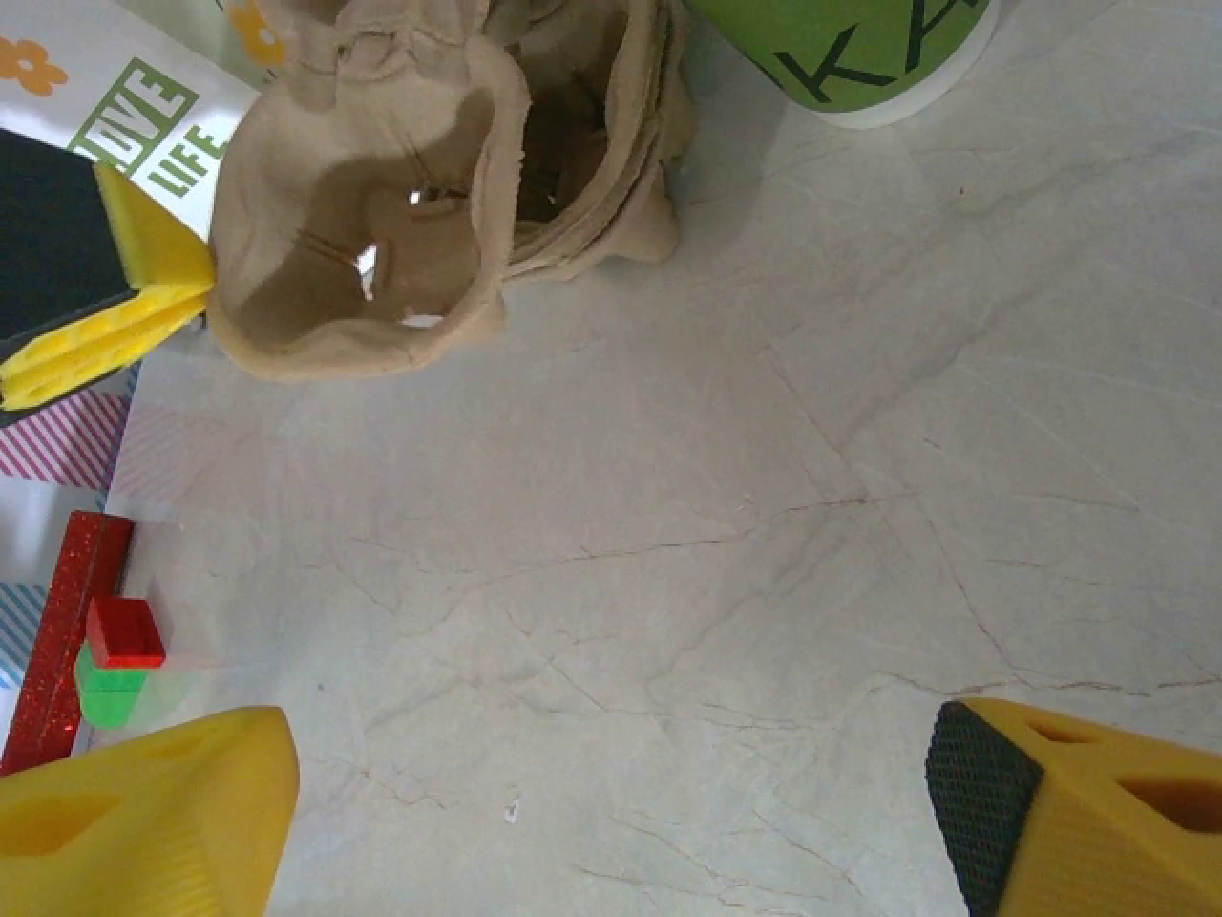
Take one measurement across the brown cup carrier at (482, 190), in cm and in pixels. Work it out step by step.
Actual size ~ 14.0 cm
Edges: (218, 190), (665, 190)
Size in the image = 665 - 218 = 447 px
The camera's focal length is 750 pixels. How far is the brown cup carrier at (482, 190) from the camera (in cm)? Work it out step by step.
Distance = focal length * actual size / size in the image = 750 * 14.0 / 447 = 23.5 cm
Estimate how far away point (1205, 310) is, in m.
0.162
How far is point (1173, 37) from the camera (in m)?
0.178
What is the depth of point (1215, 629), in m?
0.150
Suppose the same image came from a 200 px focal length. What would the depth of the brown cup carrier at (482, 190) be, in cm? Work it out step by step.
Distance = focal length * actual size / size in the image = 200 * 14.0 / 447 = 6.3 cm
